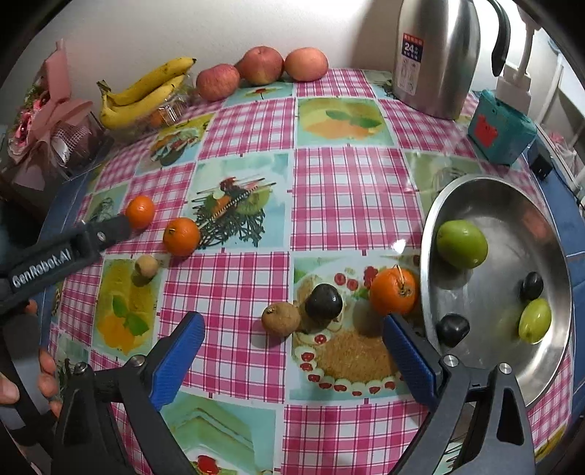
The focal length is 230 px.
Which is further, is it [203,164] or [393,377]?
[203,164]

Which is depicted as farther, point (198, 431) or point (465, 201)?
point (465, 201)

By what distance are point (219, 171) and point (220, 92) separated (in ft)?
0.633

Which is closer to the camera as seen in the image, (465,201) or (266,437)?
(266,437)

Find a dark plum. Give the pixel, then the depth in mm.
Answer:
[324,301], 151 mm

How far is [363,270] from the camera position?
0.175m

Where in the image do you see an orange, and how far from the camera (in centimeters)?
(394, 291), 13.5 centimeters

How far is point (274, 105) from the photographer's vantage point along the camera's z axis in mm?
276

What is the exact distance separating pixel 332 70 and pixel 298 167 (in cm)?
28.2

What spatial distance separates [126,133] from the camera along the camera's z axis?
0.977 feet

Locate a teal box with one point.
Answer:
[501,128]

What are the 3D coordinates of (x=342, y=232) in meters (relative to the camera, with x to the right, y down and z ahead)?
(0.043, -0.016, 0.189)

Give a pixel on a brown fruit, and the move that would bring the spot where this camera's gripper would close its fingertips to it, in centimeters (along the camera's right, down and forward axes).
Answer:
(280, 319), offset (-0.8, 0.9, 1.7)

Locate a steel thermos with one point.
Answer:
(437,55)

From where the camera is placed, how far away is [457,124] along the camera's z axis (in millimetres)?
232

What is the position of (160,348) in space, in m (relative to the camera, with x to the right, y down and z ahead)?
(-0.053, 0.039, 0.073)

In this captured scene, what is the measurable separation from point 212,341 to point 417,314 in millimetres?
169

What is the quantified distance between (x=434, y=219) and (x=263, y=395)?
189 mm

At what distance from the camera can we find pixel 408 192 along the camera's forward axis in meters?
0.195

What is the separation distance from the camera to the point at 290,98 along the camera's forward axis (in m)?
0.282

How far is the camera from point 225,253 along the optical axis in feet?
0.647

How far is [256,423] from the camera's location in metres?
0.137

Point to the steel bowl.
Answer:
[548, 373]
